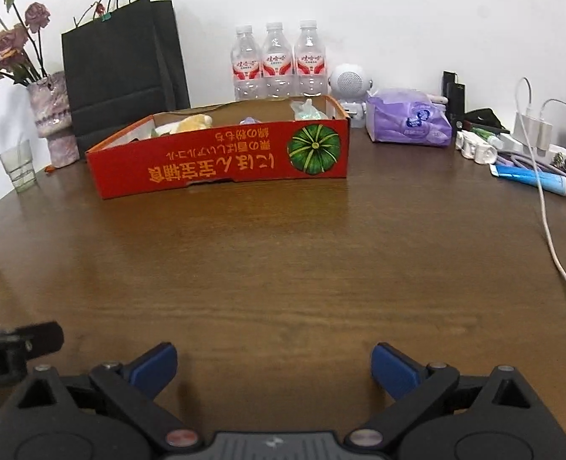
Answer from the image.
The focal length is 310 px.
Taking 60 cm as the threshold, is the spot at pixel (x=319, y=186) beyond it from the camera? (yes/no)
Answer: no
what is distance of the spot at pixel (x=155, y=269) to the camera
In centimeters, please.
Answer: about 22.9 cm
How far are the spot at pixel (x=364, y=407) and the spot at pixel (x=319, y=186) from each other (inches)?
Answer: about 9.7 in
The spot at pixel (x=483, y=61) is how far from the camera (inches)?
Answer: about 20.7 in
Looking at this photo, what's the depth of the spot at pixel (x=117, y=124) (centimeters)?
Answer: about 56.1 cm
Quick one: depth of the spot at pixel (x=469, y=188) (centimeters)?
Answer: about 32.9 cm
